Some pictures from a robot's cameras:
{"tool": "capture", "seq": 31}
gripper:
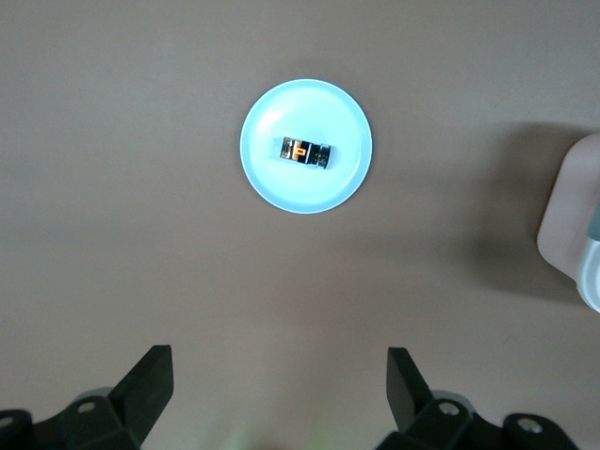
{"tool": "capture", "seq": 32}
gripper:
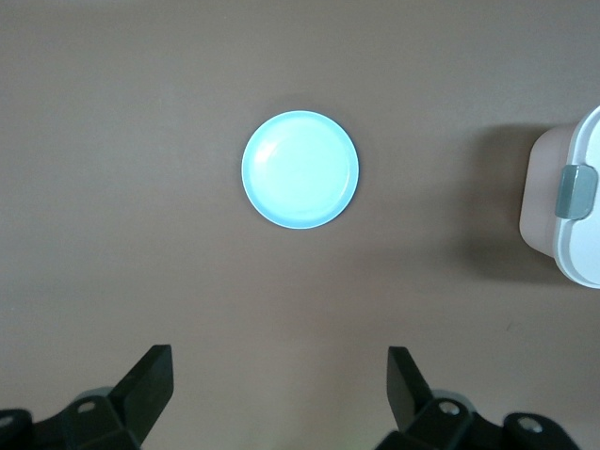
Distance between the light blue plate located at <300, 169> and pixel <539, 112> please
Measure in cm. 38.8 cm
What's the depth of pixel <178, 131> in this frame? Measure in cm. 59.5 cm
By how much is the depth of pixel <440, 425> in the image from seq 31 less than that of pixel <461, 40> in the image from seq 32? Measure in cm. 46.1 cm
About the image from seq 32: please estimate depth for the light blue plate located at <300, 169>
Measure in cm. 59.2 cm
